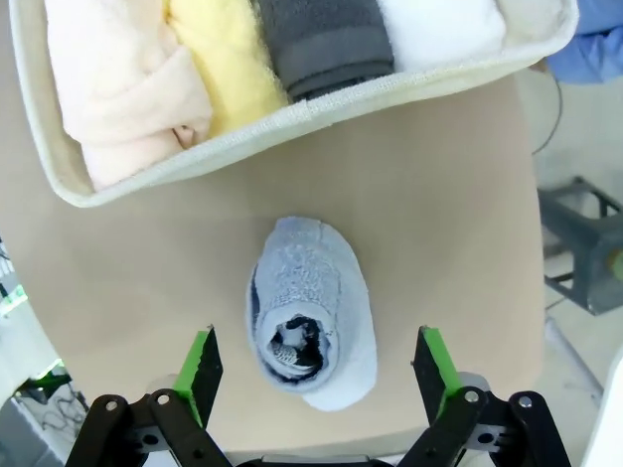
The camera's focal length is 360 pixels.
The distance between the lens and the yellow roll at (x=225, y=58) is 0.192 m.
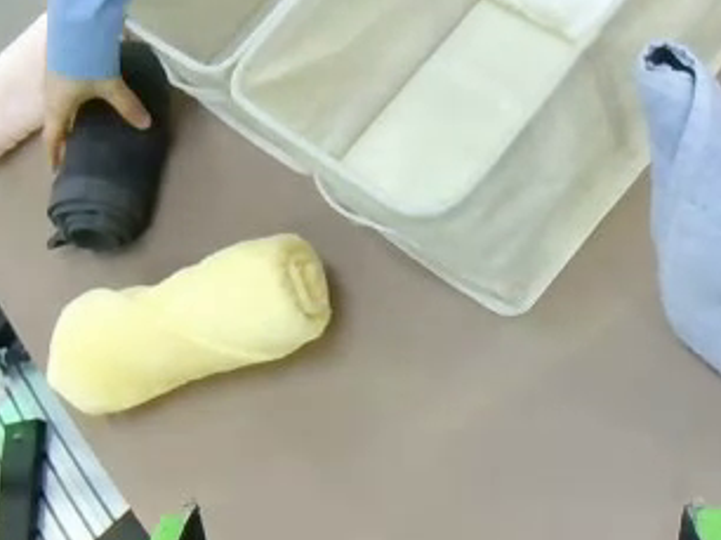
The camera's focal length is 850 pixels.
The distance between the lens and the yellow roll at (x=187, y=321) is 0.597 m.
